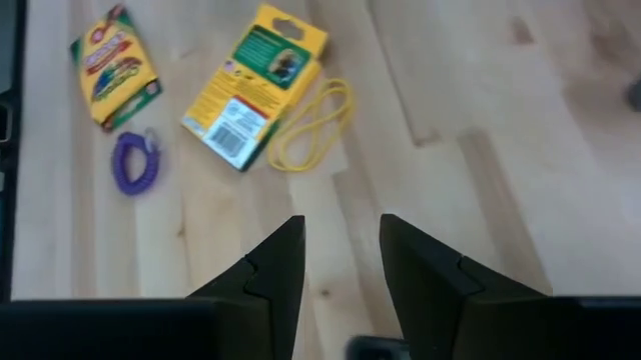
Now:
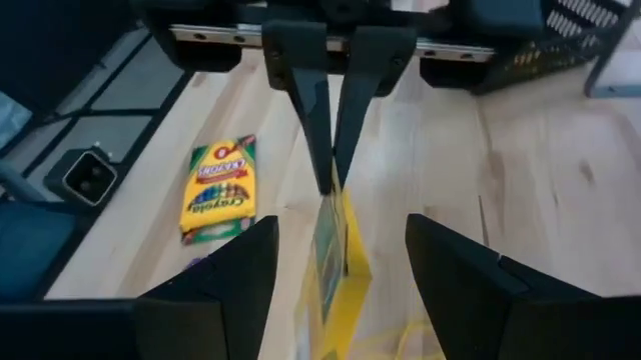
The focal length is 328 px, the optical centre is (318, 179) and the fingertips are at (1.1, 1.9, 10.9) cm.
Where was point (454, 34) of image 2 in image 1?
out of view
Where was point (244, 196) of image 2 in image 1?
[138, 63]
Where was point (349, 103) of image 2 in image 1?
out of view
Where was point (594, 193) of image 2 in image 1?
out of view
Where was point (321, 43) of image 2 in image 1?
out of view
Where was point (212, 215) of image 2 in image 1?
[118, 95]
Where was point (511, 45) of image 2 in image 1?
out of view
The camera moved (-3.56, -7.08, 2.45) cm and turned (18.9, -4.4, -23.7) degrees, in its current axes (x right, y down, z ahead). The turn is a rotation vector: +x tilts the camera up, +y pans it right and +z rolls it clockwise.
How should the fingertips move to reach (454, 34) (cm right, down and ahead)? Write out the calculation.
In image 1: out of view, so can't triangulate
Depth by eye ≈ 16.4 cm
Right of the camera = (x - centre x) × depth / focal length = (454 - 318) × 16.4 / 328 = 6.8 cm
Down from the camera = (y - centre y) × depth / focal length = (34 - 179) × 16.4 / 328 = -7.2 cm
Offset = (right, down, depth) - fingertips = (6.8, -7.2, 16.4) - (1.1, 1.9, 10.9) = (5.7, -9.1, 5.5) cm
Between the fingers? no
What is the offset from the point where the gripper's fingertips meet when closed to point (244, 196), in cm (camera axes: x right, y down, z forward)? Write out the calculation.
In image 1: (138, 63)
Lens distortion: small
Without the rotation = (138, 63) rotated by (-18.9, 4.4, 23.7) degrees = (216, 125)
Parallax in y = 125 - 196 = -71 px
Pixels from centre = 125 - 179 = -54 px
Depth = (focal length × move down - pixels from centre × move ahead) / parallax = (328 × (-7.08) - (-54) × 2.45) / (-71) = (-2322.24 - (-132.3)) / (-71) = -2189.94 / (-71) = 30.8 cm
Right of the camera = (x - centre x) × depth / focal length = (244 - 318) × 30.8 / 328 = -6.9 cm
Down from the camera = (y - centre y) × depth / focal length = (196 - 179) × 30.8 / 328 = 1.6 cm
Offset = (right, down, depth) - fingertips = (-6.9, 1.6, 30.8) - (1.1, 1.9, 10.9) = (-8.0, -0.3, 19.9) cm
Between the fingers? no
